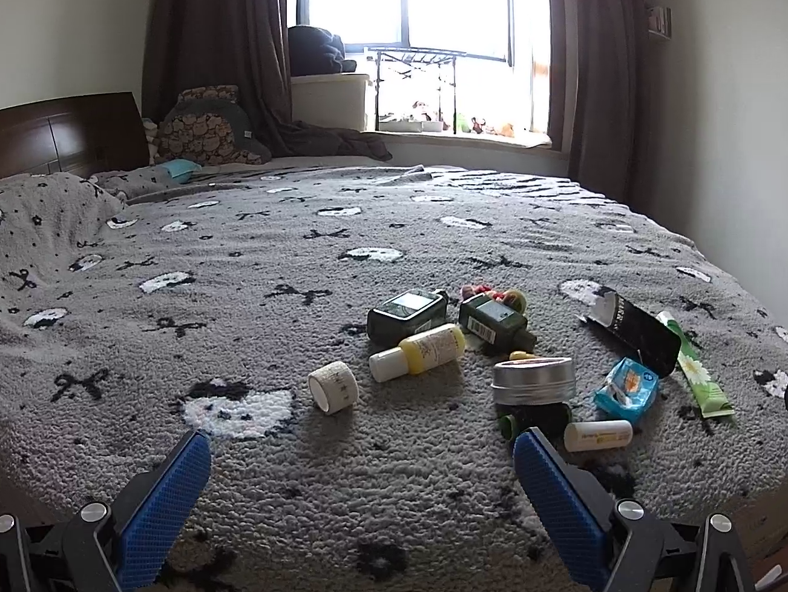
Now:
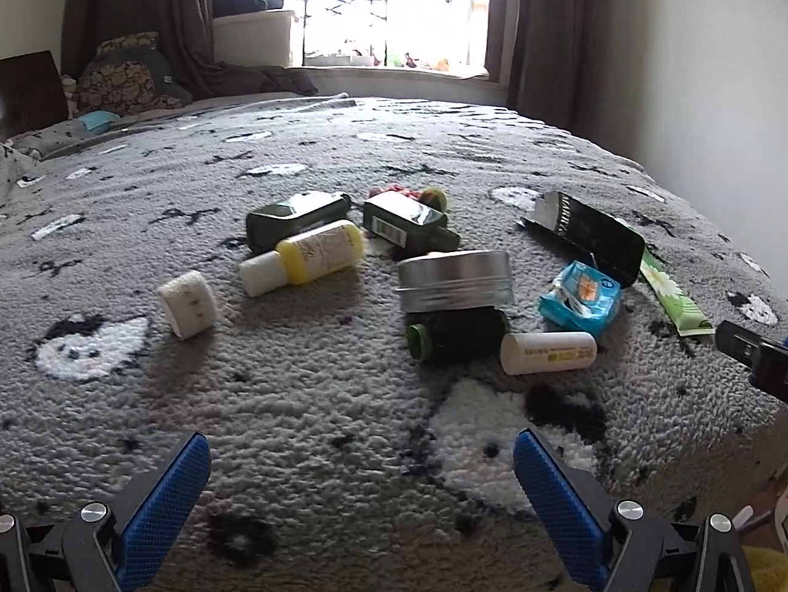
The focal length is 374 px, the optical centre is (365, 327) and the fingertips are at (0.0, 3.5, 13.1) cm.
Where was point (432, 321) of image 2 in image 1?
[519, 413]
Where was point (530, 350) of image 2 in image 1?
[585, 435]
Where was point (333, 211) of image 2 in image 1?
[436, 309]
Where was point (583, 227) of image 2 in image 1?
[633, 323]
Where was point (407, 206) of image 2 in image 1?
[495, 309]
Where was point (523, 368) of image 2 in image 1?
[579, 447]
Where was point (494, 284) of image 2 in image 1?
[563, 386]
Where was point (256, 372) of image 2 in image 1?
[391, 444]
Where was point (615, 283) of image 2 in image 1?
[654, 376]
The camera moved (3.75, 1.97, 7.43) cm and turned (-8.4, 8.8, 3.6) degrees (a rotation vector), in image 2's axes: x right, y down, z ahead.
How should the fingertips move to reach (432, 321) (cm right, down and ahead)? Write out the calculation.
Match in image 1: (519, 413)
Lens distortion: too large to triangulate
Depth by eye ≈ 18.5 cm
Right of the camera = (x - centre x) · depth / focal length = (432 - 365) · 18.5 / 374 = 3.3 cm
Down from the camera = (y - centre y) · depth / focal length = (321 - 327) · 18.5 / 374 = -0.3 cm
Offset = (right, down, depth) - fingertips = (3.3, -0.3, 18.5) - (0.0, 3.5, 13.1) = (3.3, -3.8, 5.4) cm
Would the fingertips close on that exact spot? no
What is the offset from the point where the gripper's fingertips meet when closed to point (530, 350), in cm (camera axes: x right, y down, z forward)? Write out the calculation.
Match in image 1: (585, 435)
Lens distortion: too large to triangulate
Depth by eye ≈ 16.7 cm
Right of the camera ≈ 7.9 cm
Down from the camera ≈ 1.1 cm
Offset = (right, down, depth) - fingertips = (7.9, 1.1, 16.7) - (0.0, 3.5, 13.1) = (7.9, -2.4, 3.6) cm
Would the fingertips close on that exact spot? no
